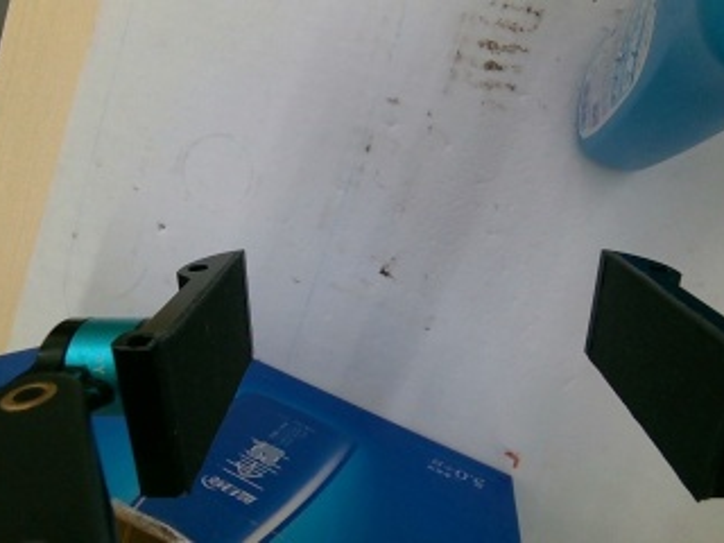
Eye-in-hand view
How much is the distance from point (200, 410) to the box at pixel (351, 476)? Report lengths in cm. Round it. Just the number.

16

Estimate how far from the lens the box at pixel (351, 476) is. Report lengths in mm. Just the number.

229

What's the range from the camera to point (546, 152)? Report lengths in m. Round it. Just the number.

0.28

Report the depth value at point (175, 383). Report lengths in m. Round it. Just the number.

0.07

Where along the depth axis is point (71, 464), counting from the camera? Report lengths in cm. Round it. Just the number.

5

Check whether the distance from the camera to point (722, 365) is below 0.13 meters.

Yep.

